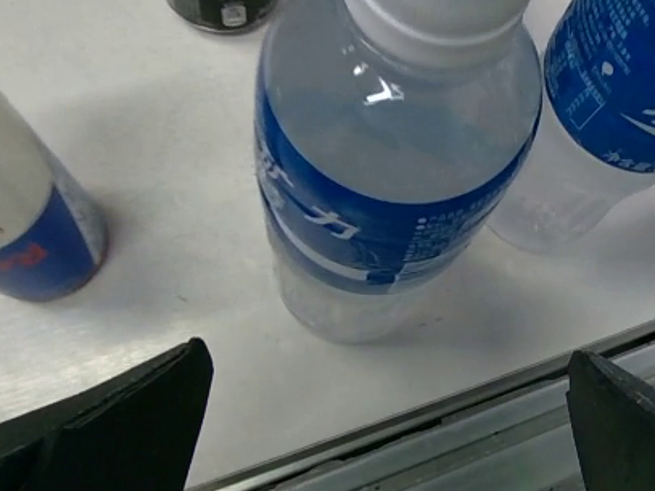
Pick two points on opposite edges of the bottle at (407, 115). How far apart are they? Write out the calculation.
Physical size ≈ 6.0 cm
Opposite edges: (256, 102), (535, 127)
Size in pixels = √((535 - 256)² + (127 - 102)²) = 280 px
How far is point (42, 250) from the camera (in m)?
0.21
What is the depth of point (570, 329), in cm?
29.5
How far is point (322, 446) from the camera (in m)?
0.26
